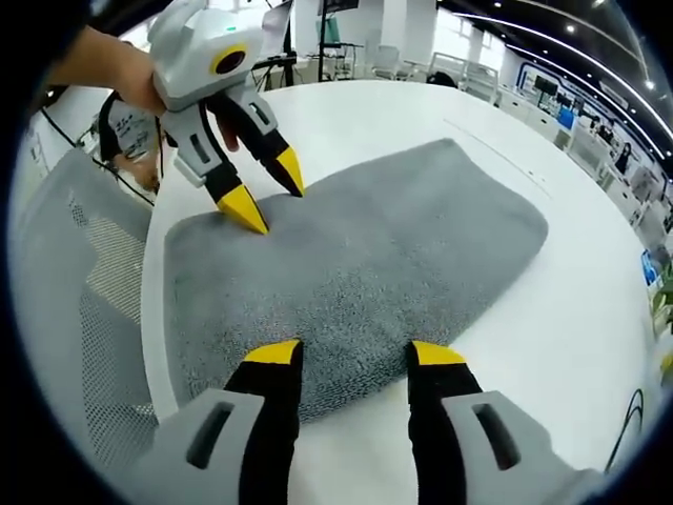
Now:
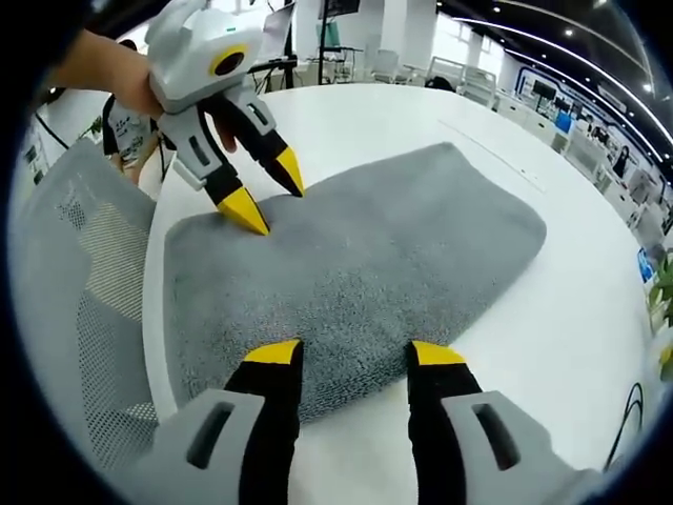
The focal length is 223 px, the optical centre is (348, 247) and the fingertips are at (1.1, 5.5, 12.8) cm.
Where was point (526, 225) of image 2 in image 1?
[528, 222]
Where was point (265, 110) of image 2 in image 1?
[267, 110]
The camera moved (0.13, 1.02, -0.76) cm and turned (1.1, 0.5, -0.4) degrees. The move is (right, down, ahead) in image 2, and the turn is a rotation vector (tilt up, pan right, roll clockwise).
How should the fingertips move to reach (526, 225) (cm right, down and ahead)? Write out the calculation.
Same point in image 1: (528, 222)
Lens distortion: too large to triangulate
Depth ≈ 18.5 cm
Right of the camera ≈ 19.4 cm
Down from the camera ≈ -2.4 cm
Offset = (right, down, depth) − fingertips = (19.4, -2.4, 18.5) − (1.1, 5.5, 12.8) = (18.3, -7.9, 5.7) cm
If I closed now, would that point be between the fingertips? no
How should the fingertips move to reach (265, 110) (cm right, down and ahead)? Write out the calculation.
Same point in image 1: (267, 110)
Lens distortion: too large to triangulate
Depth ≈ 15.6 cm
Right of the camera ≈ -7.2 cm
Down from the camera ≈ -11.8 cm
Offset = (right, down, depth) − fingertips = (-7.2, -11.8, 15.6) − (1.1, 5.5, 12.8) = (-8.3, -17.3, 2.8) cm
If I closed now, would that point be between the fingertips? no
